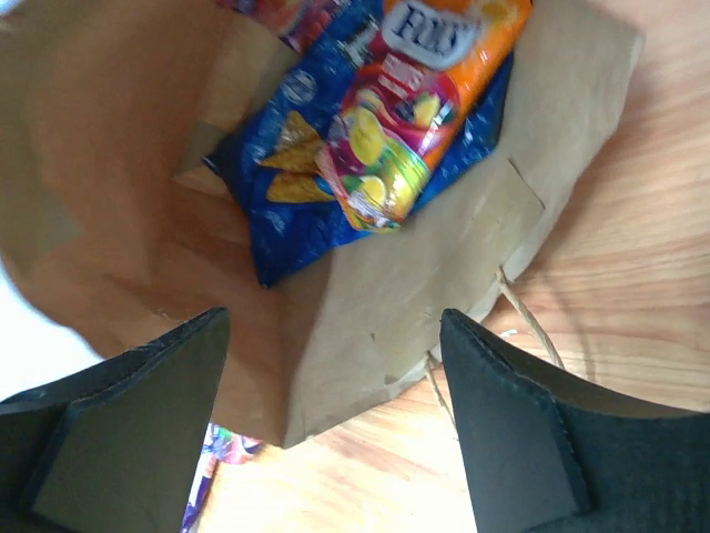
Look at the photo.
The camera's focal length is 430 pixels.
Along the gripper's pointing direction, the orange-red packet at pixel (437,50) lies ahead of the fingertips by 17.8 centimetres.
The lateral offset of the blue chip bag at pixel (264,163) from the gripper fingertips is 7.0 centimetres left.
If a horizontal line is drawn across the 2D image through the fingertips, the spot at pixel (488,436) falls below it.
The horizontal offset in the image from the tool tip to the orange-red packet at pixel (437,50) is 5.7 centimetres right.
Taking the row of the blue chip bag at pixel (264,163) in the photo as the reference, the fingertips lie below it.
